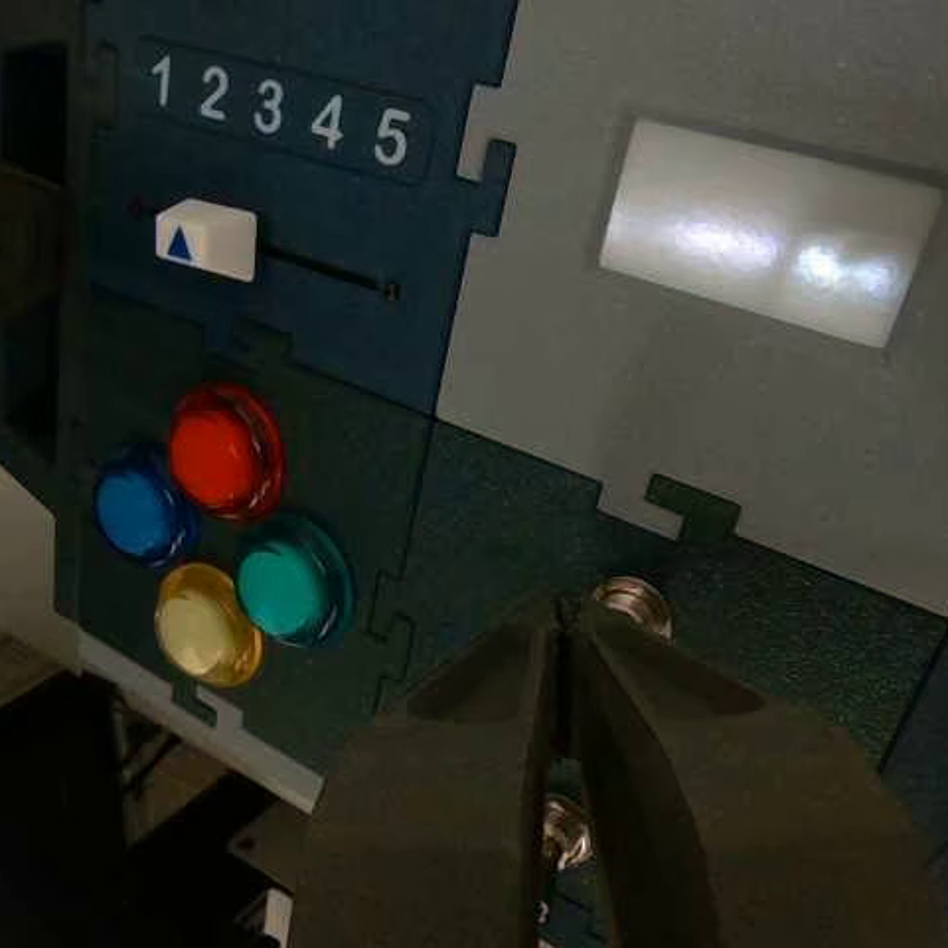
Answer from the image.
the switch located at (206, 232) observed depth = 7 in.
